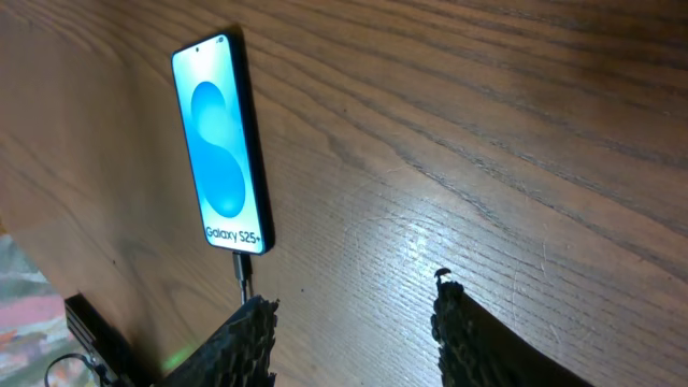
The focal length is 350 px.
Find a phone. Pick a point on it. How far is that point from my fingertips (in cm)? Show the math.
Where the fingertips would meet: pixel (340, 320), depth ≈ 9.5 cm
Phone: pixel (209, 63), depth ≈ 24.2 cm
Forward = object depth − fingertip depth = 24.2 − 9.5 = 14.7 cm
Right of the fingertips ≈ -9.1 cm
Down from the fingertips ≈ -12.4 cm
Distance = √(forward² + right² + down²) = √(14.7² + (-9.1)² + (-12.4)²) = 21.3 cm
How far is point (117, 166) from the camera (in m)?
0.37
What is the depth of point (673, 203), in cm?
12.9
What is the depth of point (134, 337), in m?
0.46
